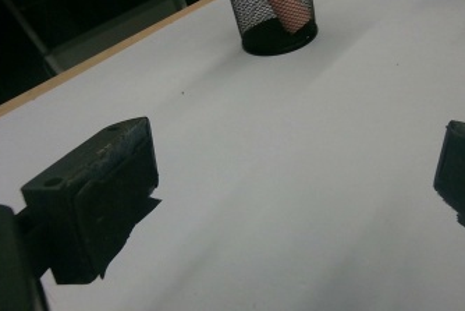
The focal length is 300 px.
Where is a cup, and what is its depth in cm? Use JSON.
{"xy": [274, 14], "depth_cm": 27.9}
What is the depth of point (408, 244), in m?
0.138
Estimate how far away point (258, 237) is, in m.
0.157
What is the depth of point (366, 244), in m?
0.142
